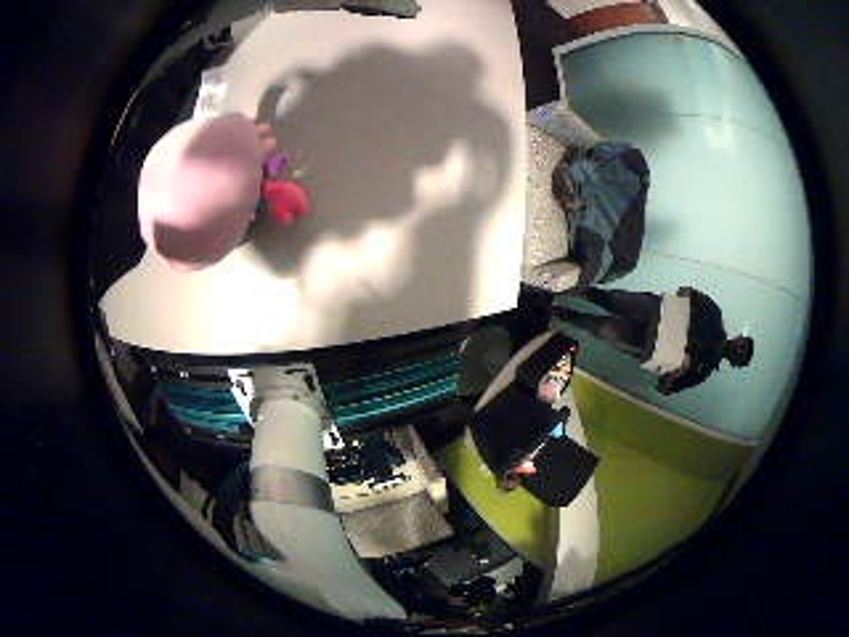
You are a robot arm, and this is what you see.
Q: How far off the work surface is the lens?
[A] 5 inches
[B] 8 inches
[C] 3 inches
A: B
